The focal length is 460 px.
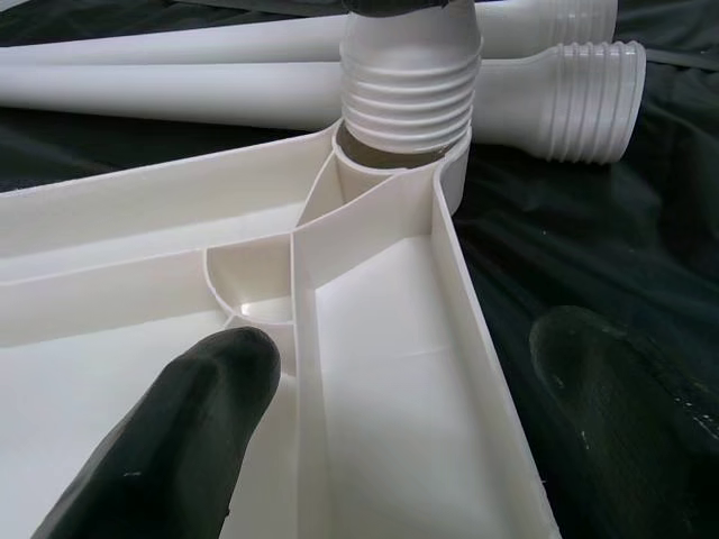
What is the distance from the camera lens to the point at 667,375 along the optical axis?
69 mm

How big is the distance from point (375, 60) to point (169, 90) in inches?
6.38

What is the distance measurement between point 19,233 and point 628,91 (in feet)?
0.925

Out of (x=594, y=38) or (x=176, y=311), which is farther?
(x=594, y=38)

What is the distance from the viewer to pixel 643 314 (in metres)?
0.160

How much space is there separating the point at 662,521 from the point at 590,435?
0.060 feet

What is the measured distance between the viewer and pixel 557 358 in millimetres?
92

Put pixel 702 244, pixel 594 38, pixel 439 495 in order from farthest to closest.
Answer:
pixel 594 38 → pixel 702 244 → pixel 439 495

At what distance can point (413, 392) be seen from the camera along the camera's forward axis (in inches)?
5.93

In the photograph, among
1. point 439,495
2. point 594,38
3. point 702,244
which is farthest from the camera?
point 594,38

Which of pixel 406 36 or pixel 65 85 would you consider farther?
pixel 65 85

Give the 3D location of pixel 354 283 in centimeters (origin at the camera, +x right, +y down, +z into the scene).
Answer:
(-0.4, 0.6, 18.3)

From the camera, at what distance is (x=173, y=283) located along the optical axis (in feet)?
0.567

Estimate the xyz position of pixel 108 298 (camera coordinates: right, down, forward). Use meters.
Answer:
(-0.098, 0.011, 0.174)

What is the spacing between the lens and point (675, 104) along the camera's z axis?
22.9 centimetres

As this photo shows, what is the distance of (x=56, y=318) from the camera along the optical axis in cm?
17.8

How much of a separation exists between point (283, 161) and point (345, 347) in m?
0.091

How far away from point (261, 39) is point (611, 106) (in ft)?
0.627

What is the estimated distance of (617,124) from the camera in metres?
0.197

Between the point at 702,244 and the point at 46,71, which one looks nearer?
the point at 702,244

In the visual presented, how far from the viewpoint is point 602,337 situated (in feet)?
0.263

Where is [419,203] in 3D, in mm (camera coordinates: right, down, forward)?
(22, -26, 183)

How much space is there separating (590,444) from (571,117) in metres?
0.164
